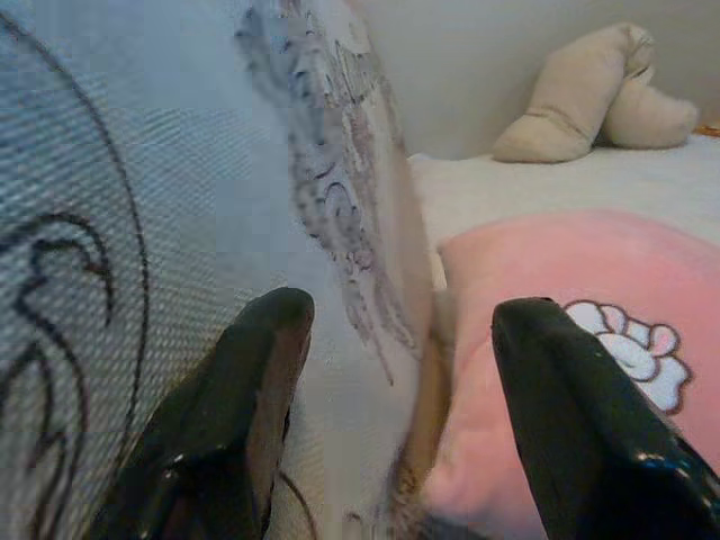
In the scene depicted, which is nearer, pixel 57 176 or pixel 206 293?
pixel 57 176

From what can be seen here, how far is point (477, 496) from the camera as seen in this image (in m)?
0.221

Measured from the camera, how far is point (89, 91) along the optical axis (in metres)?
0.079

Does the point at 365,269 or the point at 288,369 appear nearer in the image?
the point at 288,369

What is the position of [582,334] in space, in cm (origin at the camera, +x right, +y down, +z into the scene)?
(3.7, 1.1, 7.8)

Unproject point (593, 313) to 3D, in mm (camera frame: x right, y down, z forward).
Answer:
(141, 26, 281)

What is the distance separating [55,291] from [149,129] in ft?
0.130

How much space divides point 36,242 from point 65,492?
0.035 meters

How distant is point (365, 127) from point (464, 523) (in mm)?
367

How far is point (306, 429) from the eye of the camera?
13.4 centimetres

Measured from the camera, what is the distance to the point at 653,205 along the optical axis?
817 millimetres

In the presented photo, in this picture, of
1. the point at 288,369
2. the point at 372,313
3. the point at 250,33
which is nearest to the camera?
the point at 288,369

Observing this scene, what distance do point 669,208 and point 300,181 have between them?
2.754 ft

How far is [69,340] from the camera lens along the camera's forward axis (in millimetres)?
68

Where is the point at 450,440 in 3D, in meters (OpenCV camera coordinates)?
(0.048, 0.092, 0.251)

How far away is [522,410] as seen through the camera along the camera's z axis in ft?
0.283

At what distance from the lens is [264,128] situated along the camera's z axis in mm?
160

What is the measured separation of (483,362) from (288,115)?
0.589ft

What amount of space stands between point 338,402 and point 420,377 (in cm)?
19.0

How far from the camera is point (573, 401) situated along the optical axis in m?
0.065

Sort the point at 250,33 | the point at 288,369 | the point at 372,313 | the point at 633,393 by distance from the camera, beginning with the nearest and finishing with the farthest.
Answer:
the point at 633,393, the point at 288,369, the point at 250,33, the point at 372,313

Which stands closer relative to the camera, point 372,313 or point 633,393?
point 633,393

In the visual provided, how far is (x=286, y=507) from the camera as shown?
113 millimetres
